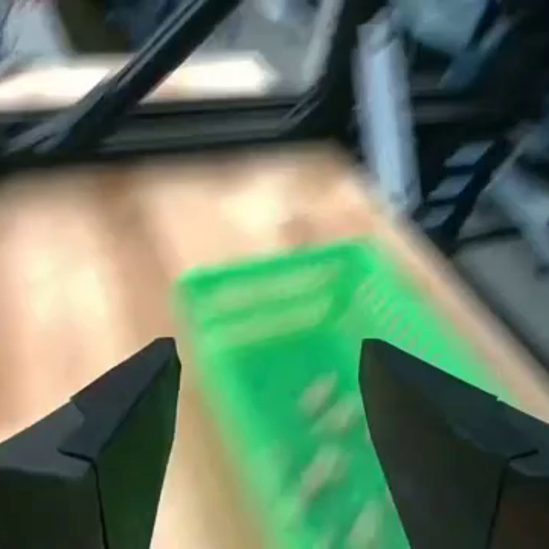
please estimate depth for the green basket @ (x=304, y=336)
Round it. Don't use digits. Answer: twenty-nine centimetres
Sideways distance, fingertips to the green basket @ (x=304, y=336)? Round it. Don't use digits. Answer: right by three centimetres
